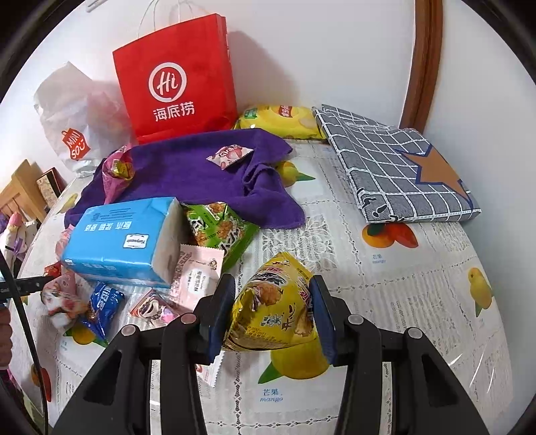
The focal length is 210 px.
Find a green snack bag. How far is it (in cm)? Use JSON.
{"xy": [219, 230], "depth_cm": 19.0}
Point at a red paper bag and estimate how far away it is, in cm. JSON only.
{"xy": [174, 77], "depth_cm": 27.0}
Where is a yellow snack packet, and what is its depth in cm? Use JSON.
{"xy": [279, 307], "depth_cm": 9.1}
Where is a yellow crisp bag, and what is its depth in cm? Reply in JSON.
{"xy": [281, 120], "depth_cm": 37.5}
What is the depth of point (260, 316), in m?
0.084
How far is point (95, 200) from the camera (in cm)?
26.9
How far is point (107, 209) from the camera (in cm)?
18.4
